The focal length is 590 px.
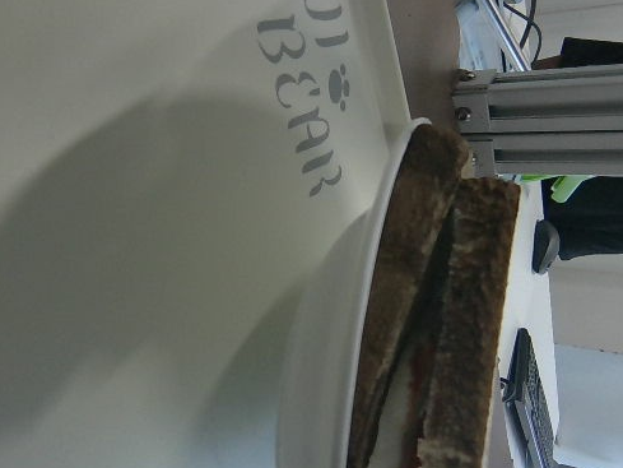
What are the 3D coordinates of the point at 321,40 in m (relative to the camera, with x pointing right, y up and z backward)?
(0.004, 0.082, -0.248)

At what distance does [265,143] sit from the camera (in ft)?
0.716

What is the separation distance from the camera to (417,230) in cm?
14.7

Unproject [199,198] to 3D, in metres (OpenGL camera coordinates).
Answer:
(-0.036, 0.012, -0.189)

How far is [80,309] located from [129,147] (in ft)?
0.151

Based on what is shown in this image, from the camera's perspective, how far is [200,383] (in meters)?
0.195

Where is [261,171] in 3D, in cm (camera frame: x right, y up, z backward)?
(-1.8, 2.3, -21.7)

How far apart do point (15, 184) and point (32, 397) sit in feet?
0.169

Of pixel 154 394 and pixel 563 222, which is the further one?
pixel 563 222

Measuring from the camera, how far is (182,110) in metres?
0.180

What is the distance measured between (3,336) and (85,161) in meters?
0.047

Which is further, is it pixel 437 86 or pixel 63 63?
pixel 437 86

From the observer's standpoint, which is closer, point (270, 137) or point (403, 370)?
point (403, 370)

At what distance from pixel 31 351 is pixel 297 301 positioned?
12.1 cm

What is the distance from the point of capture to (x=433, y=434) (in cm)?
13.2

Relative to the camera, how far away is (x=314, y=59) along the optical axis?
0.799 feet

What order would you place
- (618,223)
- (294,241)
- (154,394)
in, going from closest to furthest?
1. (154,394)
2. (294,241)
3. (618,223)

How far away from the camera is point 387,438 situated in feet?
0.461

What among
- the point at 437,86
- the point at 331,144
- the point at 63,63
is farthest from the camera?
the point at 437,86

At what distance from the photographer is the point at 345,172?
0.896 ft

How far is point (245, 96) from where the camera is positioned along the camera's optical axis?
0.206 meters

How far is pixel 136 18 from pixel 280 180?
0.086 metres
